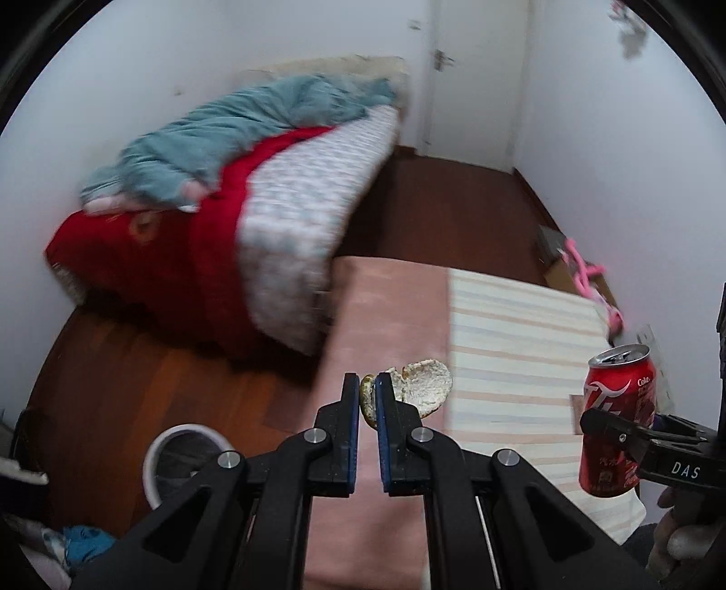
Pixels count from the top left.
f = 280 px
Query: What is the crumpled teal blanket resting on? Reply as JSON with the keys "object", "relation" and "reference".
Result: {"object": "teal blanket", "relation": "on", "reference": "bed"}
Query: Range to the white bin @ column 181, row 459 (cm)? Roughly is fine. Number only.
Result: 52
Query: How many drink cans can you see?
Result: One can
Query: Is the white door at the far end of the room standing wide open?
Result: No, the door is shut.
Query: How much farther from the viewer is the wooden floor @ column 135, row 363 than the striped cover @ column 512, row 344 (cm)? Roughly is fine. Number only.
Result: 41
Query: Give me the depth of the pink toy @ column 585, row 272. (Unit: cm) Roughly is fine. Number only.
Result: 95
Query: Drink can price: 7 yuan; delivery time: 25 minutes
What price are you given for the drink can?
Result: 7 yuan
Query: Compute the norm of the vector from the white bin @ column 181, row 459 to the wooden floor @ column 135, row 363. (Unit: cm) Roughly is fine. Number only.
Result: 62
